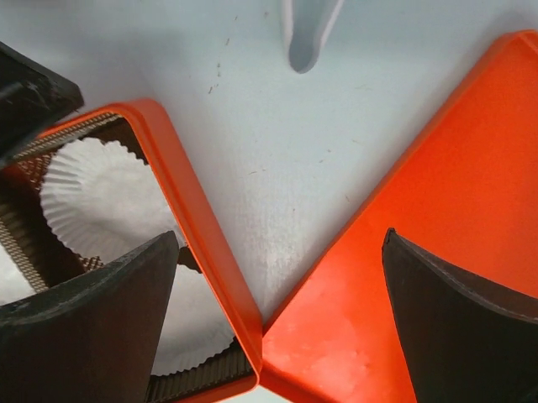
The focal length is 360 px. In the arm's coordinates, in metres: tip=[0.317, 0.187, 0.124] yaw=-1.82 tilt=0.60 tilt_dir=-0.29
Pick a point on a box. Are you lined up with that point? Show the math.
Box: pixel (201, 227)
Going straight down, the gripper lands at: (275, 178)
Error right in the image ≈ -0.046 m
Error up in the image ≈ -0.020 m
Image right, in the arm's axes = (cos(yaw), sin(yaw)) = (cos(-1.82), sin(-1.82)) = (-0.247, -0.969)
Image up, in the arm's axes = (-sin(yaw), cos(yaw)) = (0.969, -0.247)
Move = error right * image right + error up * image up = -0.046 * (-0.247, -0.969) + (-0.020) * (0.969, -0.247) = (-0.008, 0.050) m
Goal = tip + move = (0.317, 0.187) + (-0.008, 0.050) = (0.309, 0.237) m
Length of the move = sqrt((-0.008)^2 + 0.050^2) = 0.051 m
Lined up (within 0.02 m)? 0.051 >= 0.02, so no
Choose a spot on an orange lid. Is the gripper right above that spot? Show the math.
Orange lid: pixel (495, 193)
Going straight down, the gripper lands at: (275, 178)
Error right in the image ≈ 0.163 m
Error up in the image ≈ -0.012 m
Image right, in the arm's axes = (cos(yaw), sin(yaw)) = (cos(-1.82), sin(-1.82)) = (-0.247, -0.969)
Image up, in the arm's axes = (-sin(yaw), cos(yaw)) = (0.969, -0.247)
Move = error right * image right + error up * image up = 0.163 * (-0.247, -0.969) + (-0.012) * (0.969, -0.247) = (-0.052, -0.155) m
Goal = tip + move = (0.317, 0.187) + (-0.052, -0.155) = (0.265, 0.032) m
Length of the move = sqrt((-0.052)^2 + (-0.155)^2) = 0.163 m
Lined up (within 0.02 m)? 0.163 >= 0.02, so no
